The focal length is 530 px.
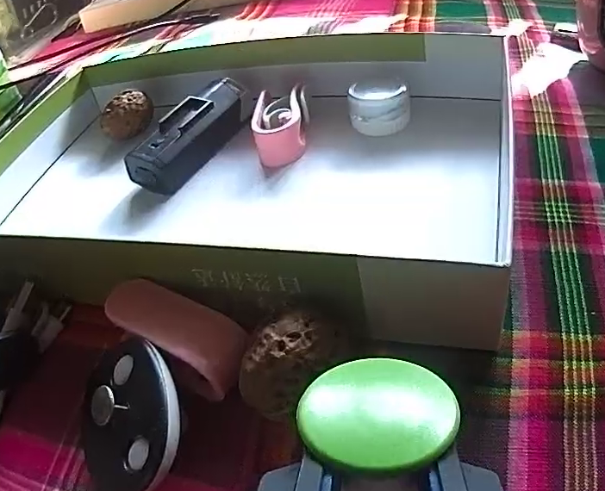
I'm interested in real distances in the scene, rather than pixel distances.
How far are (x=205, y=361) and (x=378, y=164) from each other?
11.6 cm

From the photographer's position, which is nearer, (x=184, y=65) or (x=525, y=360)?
(x=525, y=360)

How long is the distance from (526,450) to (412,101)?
17.6 centimetres

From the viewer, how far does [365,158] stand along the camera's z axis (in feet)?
0.723

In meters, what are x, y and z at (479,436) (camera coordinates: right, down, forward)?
(0.046, 0.050, 0.126)

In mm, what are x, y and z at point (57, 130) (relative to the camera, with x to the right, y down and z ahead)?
(-143, -68, 281)

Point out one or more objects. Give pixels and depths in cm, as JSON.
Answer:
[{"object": "green-capped jar", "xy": [377, 413], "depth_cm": 10.0}]

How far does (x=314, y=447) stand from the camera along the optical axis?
0.097 metres

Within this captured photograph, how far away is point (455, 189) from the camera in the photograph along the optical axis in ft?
0.641

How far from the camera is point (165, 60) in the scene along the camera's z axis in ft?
0.904

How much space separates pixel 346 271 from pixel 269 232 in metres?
0.070

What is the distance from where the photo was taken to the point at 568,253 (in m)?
0.164

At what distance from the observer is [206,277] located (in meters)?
0.152

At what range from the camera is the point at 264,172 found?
227mm

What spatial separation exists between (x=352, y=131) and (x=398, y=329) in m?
0.119

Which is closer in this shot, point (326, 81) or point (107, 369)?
point (107, 369)

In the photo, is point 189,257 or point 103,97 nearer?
point 189,257

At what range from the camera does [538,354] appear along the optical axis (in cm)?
13.9
